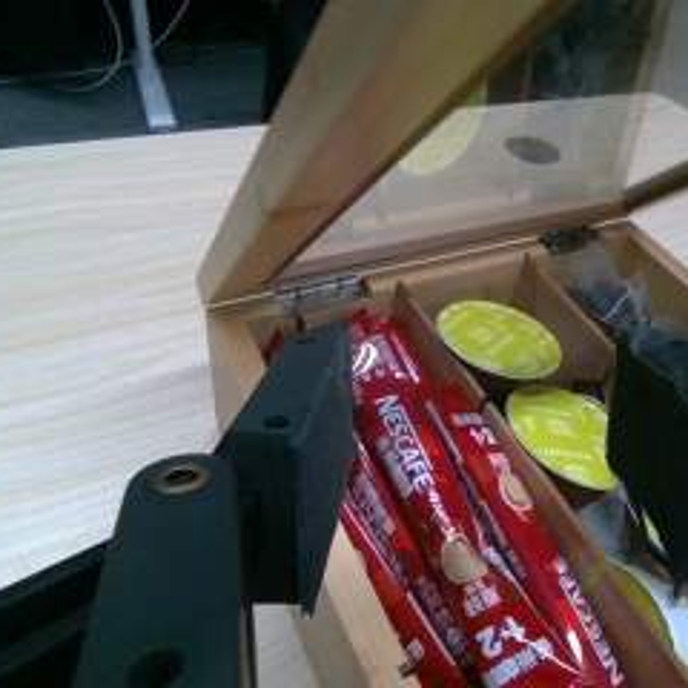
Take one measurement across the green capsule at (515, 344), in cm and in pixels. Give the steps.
True span: about 5.4 cm
Opposite edges: (436, 318), (561, 360)
Apparent span = sqrt((561 - 436)^2 + (360 - 318)^2) = 132 px
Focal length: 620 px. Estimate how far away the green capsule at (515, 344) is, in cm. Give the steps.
Depth = focal length * true span / apparent span = 620 * 5.4 / 132 = 25.4 cm
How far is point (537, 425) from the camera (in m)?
0.225
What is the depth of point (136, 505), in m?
0.063
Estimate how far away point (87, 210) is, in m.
0.385
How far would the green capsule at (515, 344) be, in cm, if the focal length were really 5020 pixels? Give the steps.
Depth = focal length * true span / apparent span = 5020 * 5.4 / 132 = 205.4 cm
